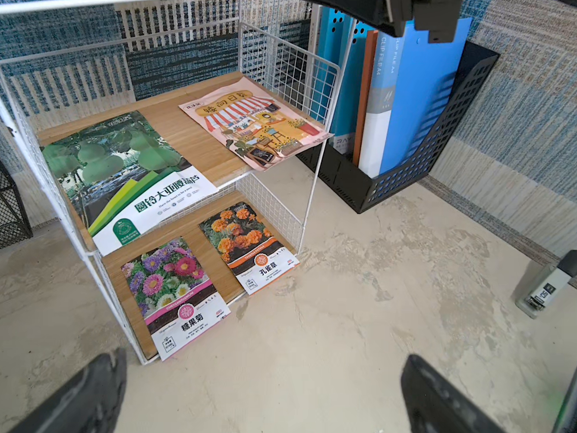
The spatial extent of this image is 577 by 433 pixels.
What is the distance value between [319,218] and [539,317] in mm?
407

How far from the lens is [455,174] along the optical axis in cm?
74.2

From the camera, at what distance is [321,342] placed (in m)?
0.459

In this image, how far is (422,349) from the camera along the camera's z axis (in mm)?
479

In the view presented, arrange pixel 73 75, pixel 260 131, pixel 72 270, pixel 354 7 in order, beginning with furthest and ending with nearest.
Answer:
1. pixel 72 270
2. pixel 73 75
3. pixel 260 131
4. pixel 354 7

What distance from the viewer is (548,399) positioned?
464 millimetres

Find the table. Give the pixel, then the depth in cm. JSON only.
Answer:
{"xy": [331, 311], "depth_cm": 49.5}

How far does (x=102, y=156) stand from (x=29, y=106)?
0.890ft

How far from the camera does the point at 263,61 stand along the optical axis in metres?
0.649

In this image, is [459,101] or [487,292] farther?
[459,101]

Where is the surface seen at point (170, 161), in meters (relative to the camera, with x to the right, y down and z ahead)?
(-0.125, -0.054, 0.291)

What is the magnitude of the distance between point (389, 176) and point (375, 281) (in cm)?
21.6

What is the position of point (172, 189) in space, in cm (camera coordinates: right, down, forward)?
(-11.1, -2.4, 26.5)

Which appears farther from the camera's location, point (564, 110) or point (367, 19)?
point (564, 110)

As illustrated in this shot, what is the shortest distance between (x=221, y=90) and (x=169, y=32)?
20.1 centimetres

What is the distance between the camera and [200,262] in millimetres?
498

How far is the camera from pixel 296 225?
0.587m

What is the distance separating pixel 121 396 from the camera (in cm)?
9.1
